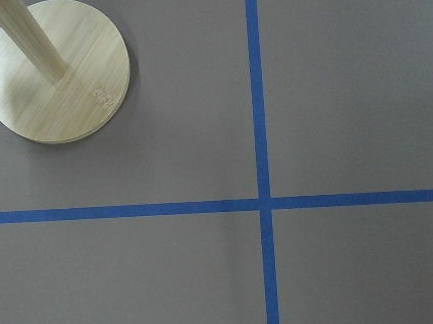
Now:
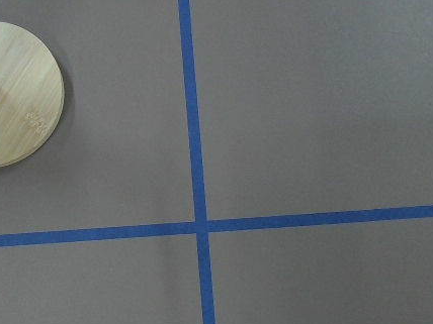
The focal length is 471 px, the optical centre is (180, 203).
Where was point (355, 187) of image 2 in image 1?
[424, 165]
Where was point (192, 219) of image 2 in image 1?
[256, 196]
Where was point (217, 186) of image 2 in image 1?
[281, 163]
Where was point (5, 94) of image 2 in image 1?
[73, 71]
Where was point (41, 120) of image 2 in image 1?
[108, 96]
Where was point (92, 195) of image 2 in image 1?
[156, 170]
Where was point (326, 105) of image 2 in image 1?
[395, 82]
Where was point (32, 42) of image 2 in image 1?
[100, 20]
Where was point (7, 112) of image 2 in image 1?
[75, 88]
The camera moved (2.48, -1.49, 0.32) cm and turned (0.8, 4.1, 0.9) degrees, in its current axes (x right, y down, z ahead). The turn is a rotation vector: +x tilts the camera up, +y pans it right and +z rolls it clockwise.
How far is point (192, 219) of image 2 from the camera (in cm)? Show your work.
Same point in image 1: (256, 196)
Lens distortion: small
Without the rotation = (256, 196) rotated by (-0.8, -4.1, -0.9) degrees = (222, 202)
Parallax in x = 222 - 192 = 30 px
Pixels from centre = 222 - 180 = 42 px
Depth = (focal length · move right - pixels from centre · move ahead) / parallax = (471 · 2.48 - 42 · 0.32) / 30 = (1168.08 - 13.44) / 30 = 1154.64 / 30 = 38.5 cm
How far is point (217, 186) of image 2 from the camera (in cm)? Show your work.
Same point in image 1: (281, 163)
Lens distortion: small
Without the rotation = (281, 163) rotated by (-0.8, -4.1, -0.9) degrees = (246, 169)
Parallax in x = 246 - 217 = 29 px
Pixels from centre = 246 - 180 = 66 px
Depth = (focal length · move right - pixels from centre · move ahead) / parallax = (471 · 2.48 - 66 · 0.32) / 29 = (1168.08 - 21.12) / 29 = 1146.96 / 29 = 39.6 cm
